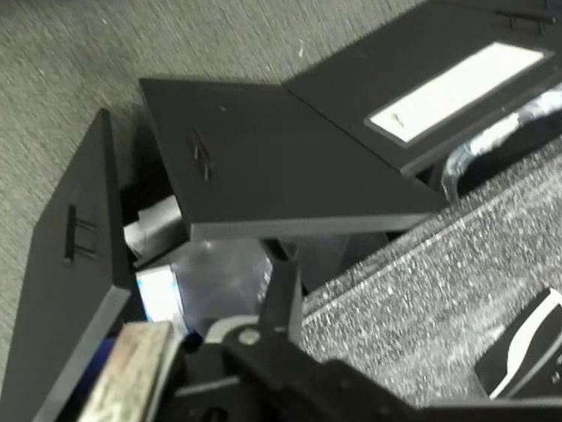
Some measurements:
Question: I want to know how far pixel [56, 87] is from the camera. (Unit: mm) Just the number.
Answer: 1307

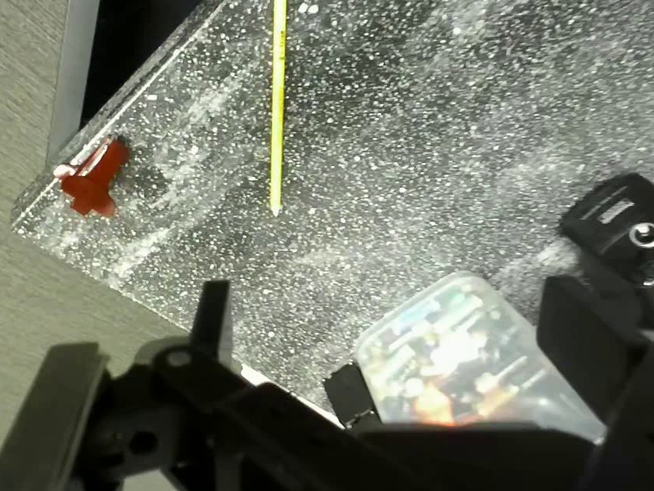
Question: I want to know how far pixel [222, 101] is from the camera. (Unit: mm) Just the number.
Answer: 383

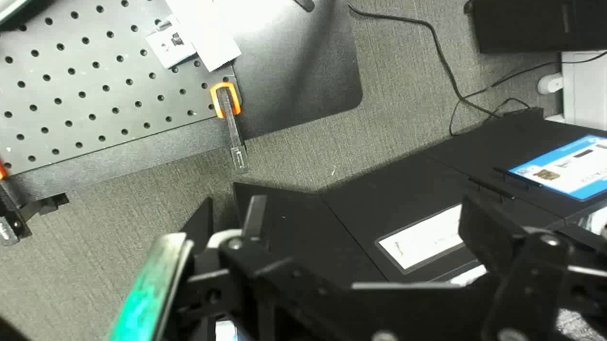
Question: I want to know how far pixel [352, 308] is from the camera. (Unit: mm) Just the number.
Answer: 81

